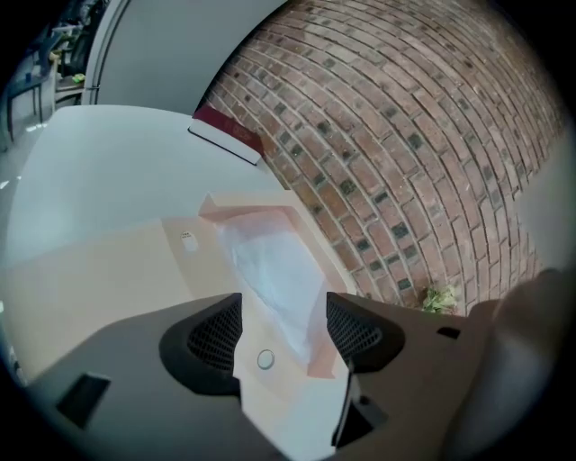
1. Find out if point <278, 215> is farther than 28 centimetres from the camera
Yes
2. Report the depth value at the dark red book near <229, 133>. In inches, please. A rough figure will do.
14 inches
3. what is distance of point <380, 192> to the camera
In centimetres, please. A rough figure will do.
38 centimetres
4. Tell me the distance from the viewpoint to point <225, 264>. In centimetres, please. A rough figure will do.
21 centimetres
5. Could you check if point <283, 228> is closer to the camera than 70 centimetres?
Yes
